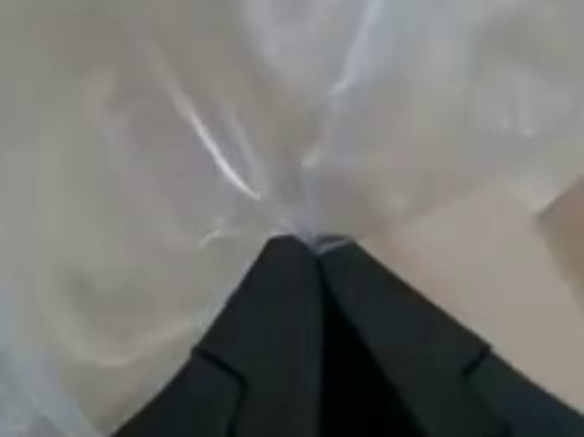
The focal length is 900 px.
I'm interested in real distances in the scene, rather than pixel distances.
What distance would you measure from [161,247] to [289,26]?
0.208 feet

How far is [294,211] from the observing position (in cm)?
21.2

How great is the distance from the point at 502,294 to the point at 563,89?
0.060 meters

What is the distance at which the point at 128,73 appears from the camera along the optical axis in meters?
0.202

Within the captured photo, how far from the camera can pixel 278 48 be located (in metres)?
0.216

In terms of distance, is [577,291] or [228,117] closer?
[228,117]

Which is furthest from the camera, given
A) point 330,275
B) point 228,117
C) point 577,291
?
point 577,291

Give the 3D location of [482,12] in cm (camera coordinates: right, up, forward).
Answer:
(5.1, 5.6, 24.0)

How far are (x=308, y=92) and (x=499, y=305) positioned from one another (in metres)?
0.072

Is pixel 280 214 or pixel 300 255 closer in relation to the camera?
pixel 300 255

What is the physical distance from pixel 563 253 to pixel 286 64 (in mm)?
88

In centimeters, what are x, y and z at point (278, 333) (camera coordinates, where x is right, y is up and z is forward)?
(-0.1, -1.0, 7.8)

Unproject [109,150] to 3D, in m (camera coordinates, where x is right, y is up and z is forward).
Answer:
(-0.041, 0.015, 0.198)

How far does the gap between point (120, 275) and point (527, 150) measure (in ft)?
0.368

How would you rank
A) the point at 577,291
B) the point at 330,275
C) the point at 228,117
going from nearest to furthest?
the point at 330,275 → the point at 228,117 → the point at 577,291

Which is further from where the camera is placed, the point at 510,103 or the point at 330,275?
the point at 510,103

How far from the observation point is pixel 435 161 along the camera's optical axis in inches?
8.99

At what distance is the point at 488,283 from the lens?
22.9 cm

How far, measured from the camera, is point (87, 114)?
19.7 centimetres

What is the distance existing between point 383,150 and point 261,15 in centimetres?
4.5

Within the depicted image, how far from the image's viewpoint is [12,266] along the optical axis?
0.188 meters

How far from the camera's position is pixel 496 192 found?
0.233 metres

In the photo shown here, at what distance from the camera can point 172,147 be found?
20.3cm
